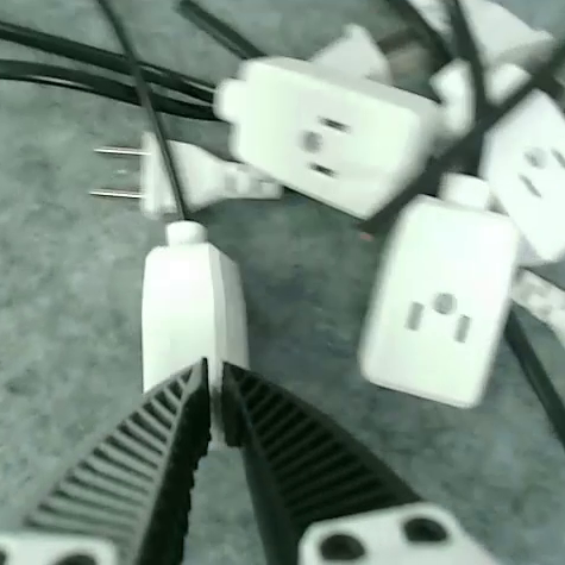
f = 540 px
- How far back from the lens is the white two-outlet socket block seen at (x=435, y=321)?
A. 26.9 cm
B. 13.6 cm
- B. 13.6 cm
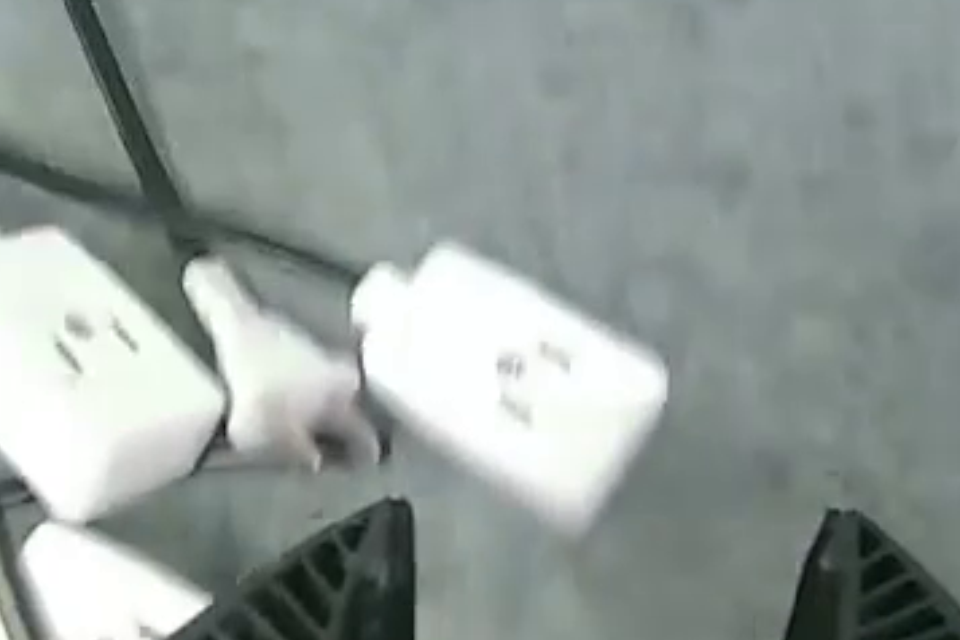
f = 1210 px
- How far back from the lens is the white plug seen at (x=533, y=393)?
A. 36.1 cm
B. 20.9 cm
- B. 20.9 cm
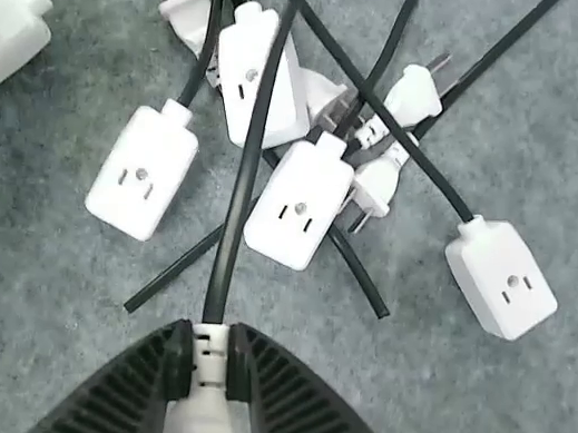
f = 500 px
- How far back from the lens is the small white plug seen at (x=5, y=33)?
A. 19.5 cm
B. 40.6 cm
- A. 19.5 cm
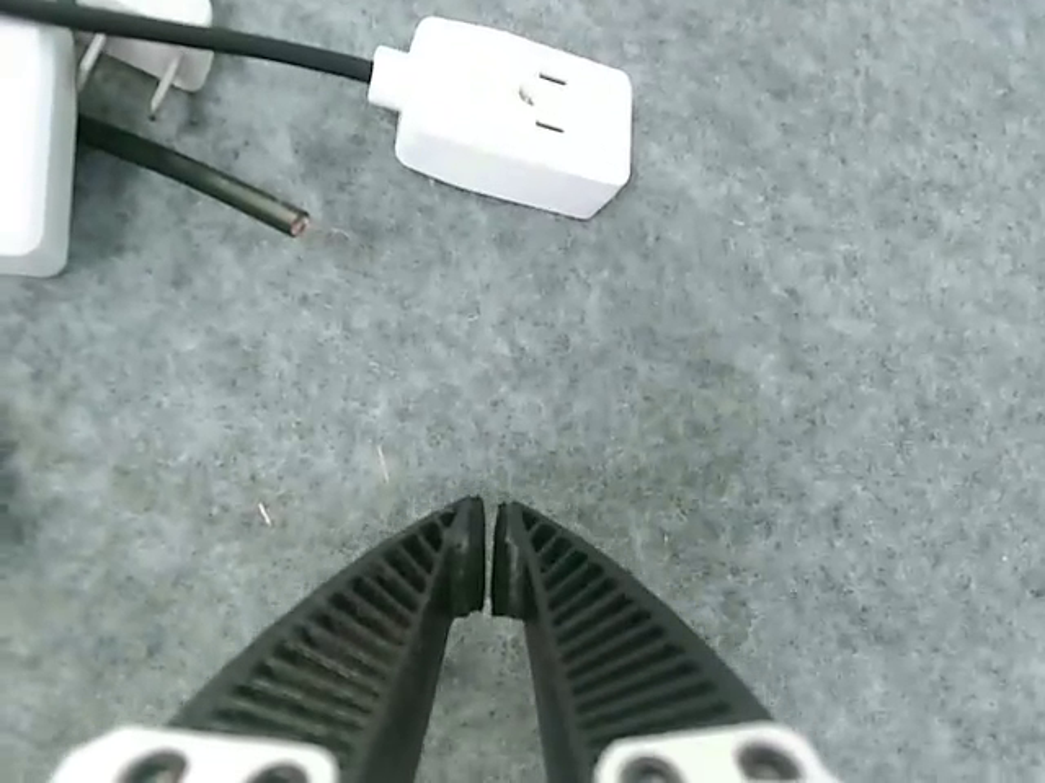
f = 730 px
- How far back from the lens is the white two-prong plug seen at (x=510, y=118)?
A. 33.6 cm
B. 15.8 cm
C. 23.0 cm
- B. 15.8 cm
